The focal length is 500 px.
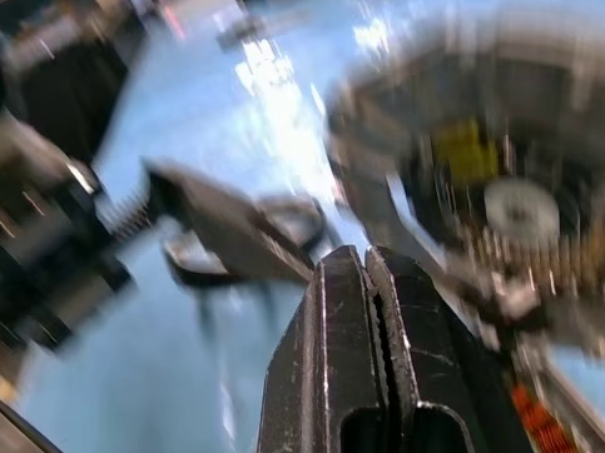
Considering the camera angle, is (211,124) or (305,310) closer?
(305,310)

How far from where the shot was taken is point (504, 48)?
3.00 inches

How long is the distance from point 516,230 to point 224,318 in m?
0.159

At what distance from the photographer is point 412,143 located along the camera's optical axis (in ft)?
0.341

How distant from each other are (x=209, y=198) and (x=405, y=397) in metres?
0.105

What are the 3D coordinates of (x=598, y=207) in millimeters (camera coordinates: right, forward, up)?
(53, 88, 3)

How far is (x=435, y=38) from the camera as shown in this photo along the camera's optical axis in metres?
0.083

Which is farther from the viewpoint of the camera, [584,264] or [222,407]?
[222,407]

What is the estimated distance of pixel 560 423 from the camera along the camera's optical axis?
11.5 centimetres

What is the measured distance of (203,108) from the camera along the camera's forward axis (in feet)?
1.609

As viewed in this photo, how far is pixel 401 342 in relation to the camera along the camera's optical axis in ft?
0.219

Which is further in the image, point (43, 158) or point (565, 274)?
point (43, 158)

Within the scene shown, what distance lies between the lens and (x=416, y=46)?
0.282 feet

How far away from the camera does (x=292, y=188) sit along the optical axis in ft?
1.002

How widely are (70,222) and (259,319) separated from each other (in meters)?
0.101

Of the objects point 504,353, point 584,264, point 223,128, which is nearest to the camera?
point 584,264

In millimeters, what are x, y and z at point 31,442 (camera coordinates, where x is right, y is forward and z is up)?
(-59, 109, -47)

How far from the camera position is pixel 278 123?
0.392 metres

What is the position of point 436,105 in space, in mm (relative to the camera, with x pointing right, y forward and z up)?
(26, 93, 23)

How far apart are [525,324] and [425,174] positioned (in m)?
0.047

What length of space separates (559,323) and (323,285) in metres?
0.070

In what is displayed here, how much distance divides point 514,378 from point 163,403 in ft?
0.467

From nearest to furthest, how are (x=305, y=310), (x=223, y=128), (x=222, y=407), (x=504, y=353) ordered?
(x=305, y=310) → (x=504, y=353) → (x=222, y=407) → (x=223, y=128)
